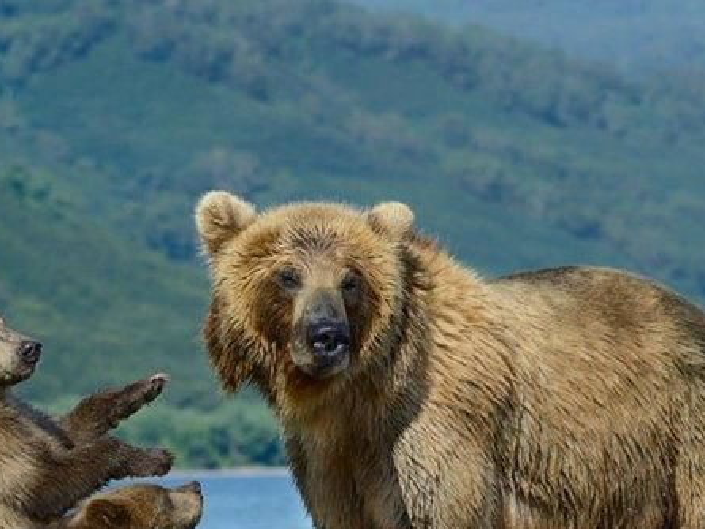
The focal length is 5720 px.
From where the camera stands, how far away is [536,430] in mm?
18670

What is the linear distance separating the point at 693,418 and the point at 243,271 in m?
2.02

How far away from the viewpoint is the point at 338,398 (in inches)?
711

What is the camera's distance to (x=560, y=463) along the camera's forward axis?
61.5ft

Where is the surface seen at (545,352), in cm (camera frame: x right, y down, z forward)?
(64, 29, 1891)

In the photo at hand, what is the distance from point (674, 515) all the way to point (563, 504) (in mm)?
738

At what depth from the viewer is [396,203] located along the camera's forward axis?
61.1 feet

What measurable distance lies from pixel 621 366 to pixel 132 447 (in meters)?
2.09

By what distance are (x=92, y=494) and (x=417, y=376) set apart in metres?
1.85

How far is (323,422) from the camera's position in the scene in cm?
1814

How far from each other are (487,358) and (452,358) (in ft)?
0.60

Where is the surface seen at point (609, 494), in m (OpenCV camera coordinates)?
(0.85, 0.77, 19.02)

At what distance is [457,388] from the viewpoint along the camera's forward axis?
18228 mm

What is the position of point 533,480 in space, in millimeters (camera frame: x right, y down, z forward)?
(589, 705, 18668)

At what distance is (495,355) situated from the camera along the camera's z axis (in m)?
18.5

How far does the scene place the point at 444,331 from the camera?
1840 centimetres

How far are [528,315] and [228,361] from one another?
1284 mm

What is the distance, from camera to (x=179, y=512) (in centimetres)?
1875
